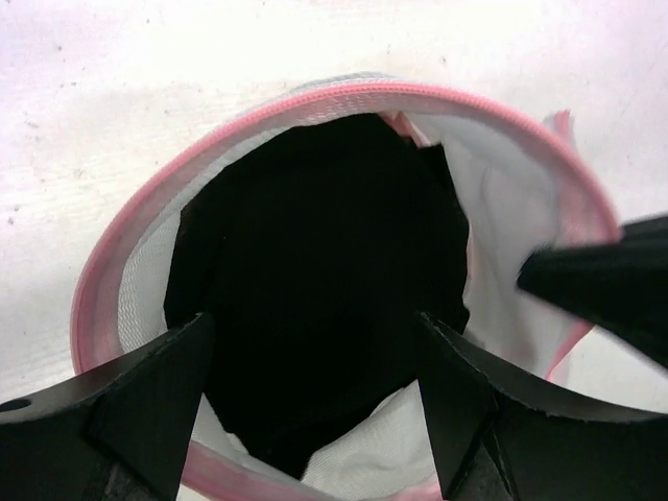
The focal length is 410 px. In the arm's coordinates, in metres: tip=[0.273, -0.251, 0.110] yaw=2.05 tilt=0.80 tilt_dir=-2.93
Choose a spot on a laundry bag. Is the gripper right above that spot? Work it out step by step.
Laundry bag: at (527, 193)
Spot straight below the gripper: (305, 307)
Offset right in the image ≈ 0.057 m
Offset up in the image ≈ 0.045 m
Image right, in the arm's axes = (cos(yaw), sin(yaw)) = (cos(2.05), sin(2.05)) = (-0.461, 0.887)
Image up, in the arm's axes = (-sin(yaw), cos(yaw)) = (-0.887, -0.461)
Move = offset right * image right + offset up * image up = 0.057 * (-0.461, 0.887) + 0.045 * (-0.887, -0.461) = (-0.066, 0.030) m
Target = tip + move = (0.273, -0.251) + (-0.066, 0.030) = (0.207, -0.221) m
Distance to move = sqrt((-0.066)^2 + 0.030^2) = 0.072 m
Lined up (within 0.02 m)? 0.072 >= 0.02, so no
